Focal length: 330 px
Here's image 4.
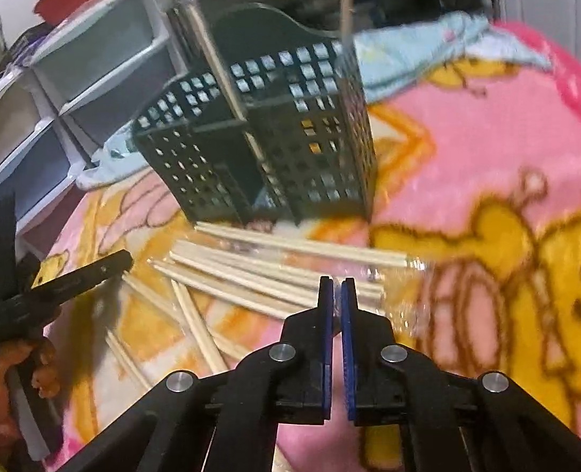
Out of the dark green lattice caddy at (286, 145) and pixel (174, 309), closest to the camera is the dark green lattice caddy at (286, 145).
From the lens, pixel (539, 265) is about sixteen centimetres away.
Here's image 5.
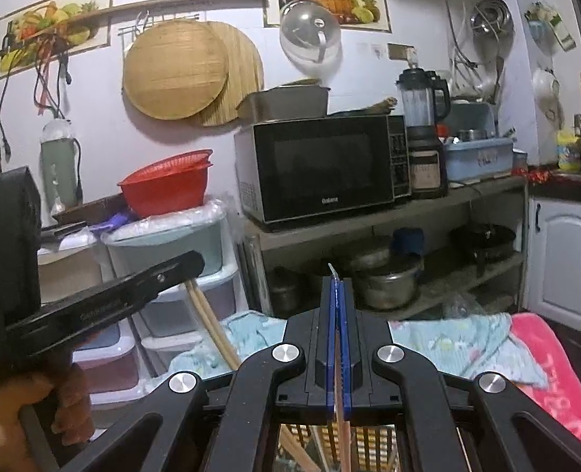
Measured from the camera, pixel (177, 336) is eighty-nine centimetres away.
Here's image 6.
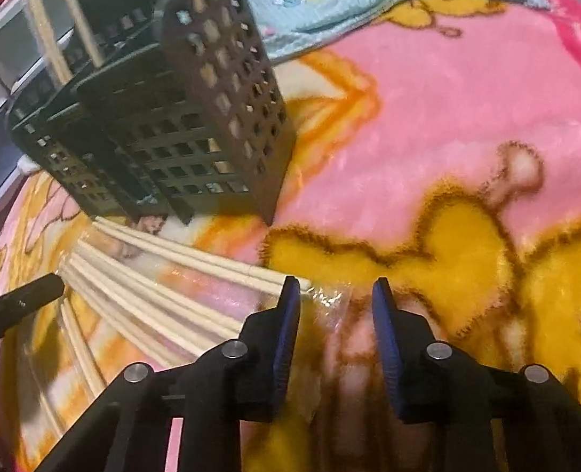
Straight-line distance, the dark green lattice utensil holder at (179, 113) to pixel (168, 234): ten centimetres.
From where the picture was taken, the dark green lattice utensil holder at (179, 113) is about twelve centimetres away.
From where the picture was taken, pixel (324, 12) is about twenty-six centimetres away.
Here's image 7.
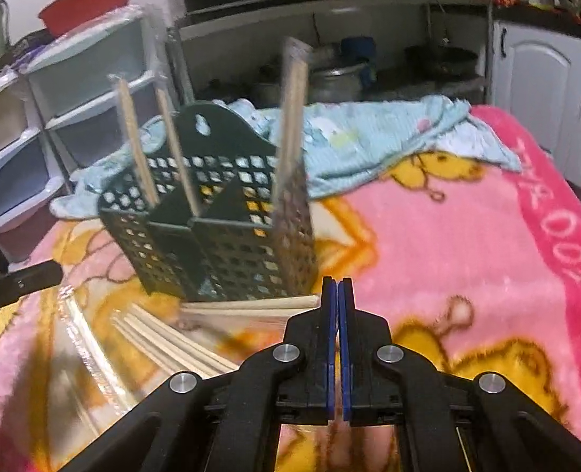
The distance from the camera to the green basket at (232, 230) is twenty-one centimetres.
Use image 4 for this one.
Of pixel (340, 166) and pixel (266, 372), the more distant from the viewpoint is pixel (340, 166).
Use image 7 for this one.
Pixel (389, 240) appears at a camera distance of thirty-one centimetres.
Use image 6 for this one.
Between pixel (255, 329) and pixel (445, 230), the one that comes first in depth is pixel (255, 329).
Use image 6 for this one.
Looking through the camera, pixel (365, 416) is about eleven centimetres away.
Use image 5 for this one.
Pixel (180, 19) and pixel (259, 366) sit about one hundred twenty-four centimetres from each other.
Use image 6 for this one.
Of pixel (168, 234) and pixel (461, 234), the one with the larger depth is pixel (168, 234).
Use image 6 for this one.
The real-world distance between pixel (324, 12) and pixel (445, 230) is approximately twenty-five centimetres.
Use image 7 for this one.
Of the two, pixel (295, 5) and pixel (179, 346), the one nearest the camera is pixel (179, 346).
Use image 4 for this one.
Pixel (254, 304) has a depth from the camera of twenty-two centimetres.
